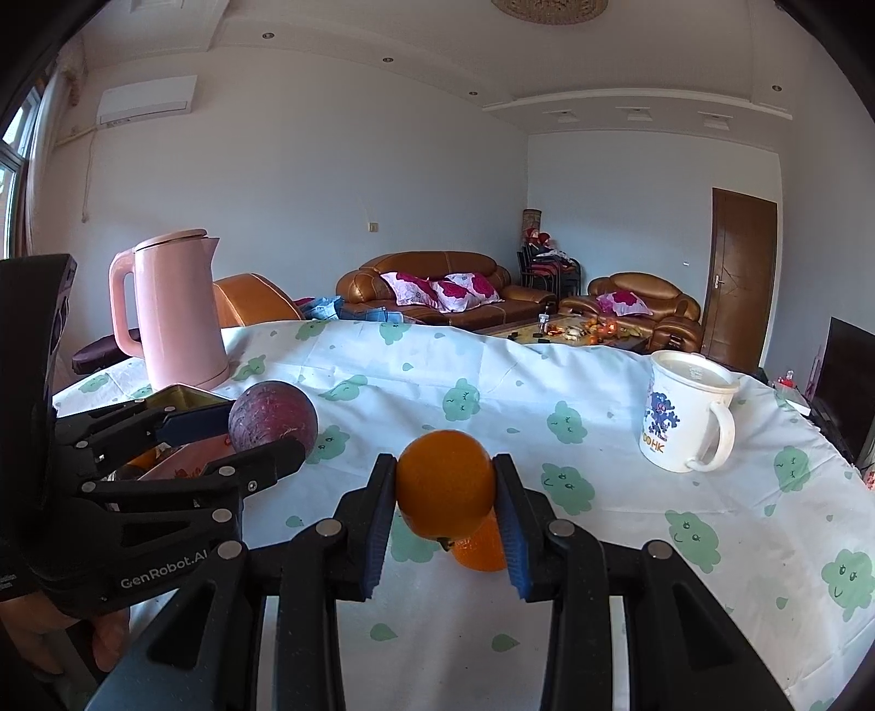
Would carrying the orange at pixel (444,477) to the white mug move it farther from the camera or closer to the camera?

Farther.

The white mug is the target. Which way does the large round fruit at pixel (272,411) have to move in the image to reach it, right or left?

Right.

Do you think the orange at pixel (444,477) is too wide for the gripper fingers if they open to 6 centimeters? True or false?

False.

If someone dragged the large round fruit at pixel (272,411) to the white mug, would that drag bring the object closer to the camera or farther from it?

Farther.

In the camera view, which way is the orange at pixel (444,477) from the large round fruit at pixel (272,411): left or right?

Right.

